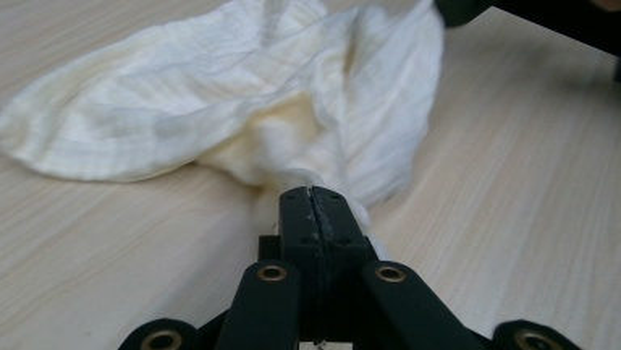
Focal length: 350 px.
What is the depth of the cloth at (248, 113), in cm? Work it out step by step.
Actual size ≈ 24.3 cm
Edge pixels: (0, 113), (427, 113)
Size in pixels = 427 - 0 = 427 px
Depth = focal length × actual size / size in pixels = 350 × 24.3 / 427 = 19.9 cm
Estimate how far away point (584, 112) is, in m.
0.246
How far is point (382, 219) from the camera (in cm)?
18.6
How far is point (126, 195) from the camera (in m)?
0.183
